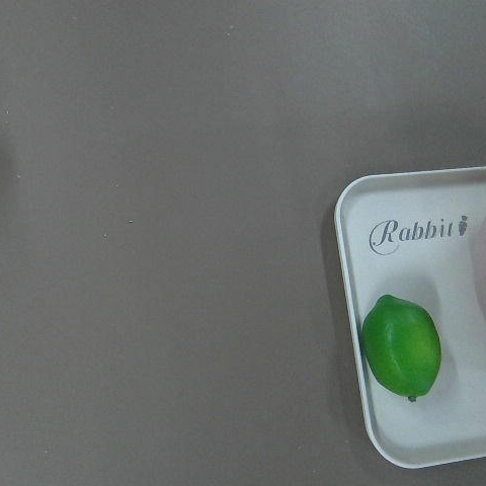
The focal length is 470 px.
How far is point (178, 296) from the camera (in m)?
0.35
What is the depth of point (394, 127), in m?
0.39
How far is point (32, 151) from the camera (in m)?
0.35
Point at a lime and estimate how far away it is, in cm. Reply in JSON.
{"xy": [401, 347], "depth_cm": 31.8}
